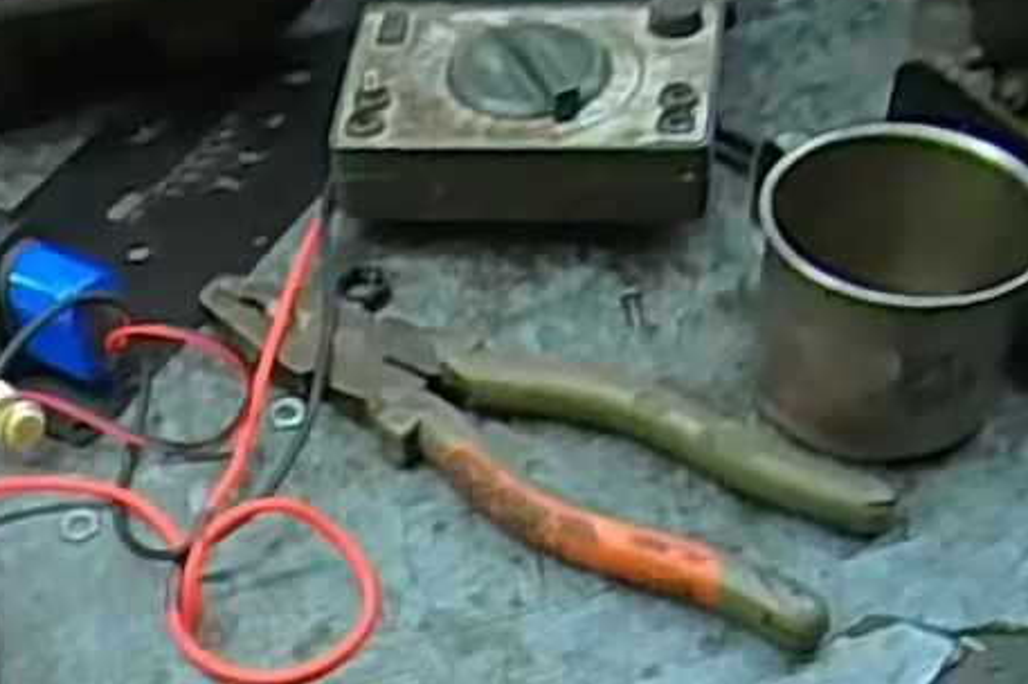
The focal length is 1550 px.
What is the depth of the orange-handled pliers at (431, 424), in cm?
40.6
